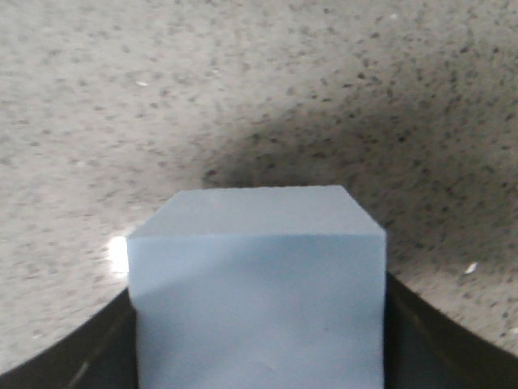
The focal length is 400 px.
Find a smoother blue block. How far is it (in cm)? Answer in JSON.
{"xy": [257, 284], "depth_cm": 9.2}
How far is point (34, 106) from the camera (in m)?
0.162
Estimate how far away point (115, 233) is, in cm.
16.8
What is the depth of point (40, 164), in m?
0.166
